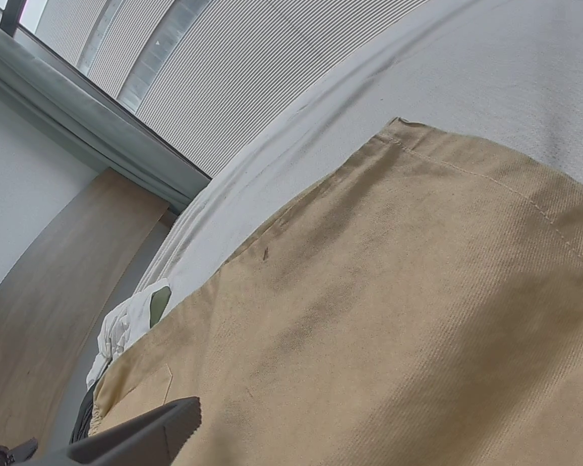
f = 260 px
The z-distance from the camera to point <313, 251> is 12.8 cm.
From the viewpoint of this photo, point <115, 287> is 96.6 cm away.
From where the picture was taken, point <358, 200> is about 12.7 cm away.
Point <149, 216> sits 120.5 cm from the camera.
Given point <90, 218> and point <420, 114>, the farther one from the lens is point <90, 218>.
